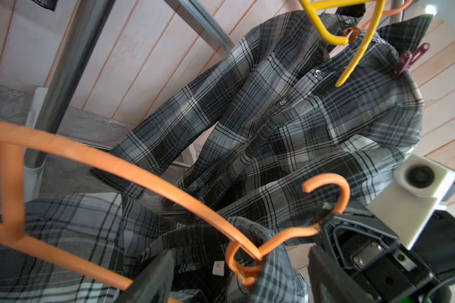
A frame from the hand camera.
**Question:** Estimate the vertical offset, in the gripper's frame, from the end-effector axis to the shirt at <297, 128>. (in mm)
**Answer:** down 25 mm

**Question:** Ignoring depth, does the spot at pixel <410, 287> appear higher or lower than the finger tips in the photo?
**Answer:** lower

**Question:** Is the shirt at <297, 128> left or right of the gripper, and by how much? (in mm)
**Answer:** right 110 mm

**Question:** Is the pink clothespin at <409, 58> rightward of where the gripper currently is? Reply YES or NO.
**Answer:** YES

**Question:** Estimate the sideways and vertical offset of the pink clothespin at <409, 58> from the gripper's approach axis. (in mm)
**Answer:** right 235 mm, up 90 mm

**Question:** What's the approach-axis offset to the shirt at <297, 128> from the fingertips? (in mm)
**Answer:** around 267 mm

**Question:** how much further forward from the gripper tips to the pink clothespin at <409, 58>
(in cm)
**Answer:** around 21.4 cm

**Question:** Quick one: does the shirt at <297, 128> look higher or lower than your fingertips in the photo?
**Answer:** higher

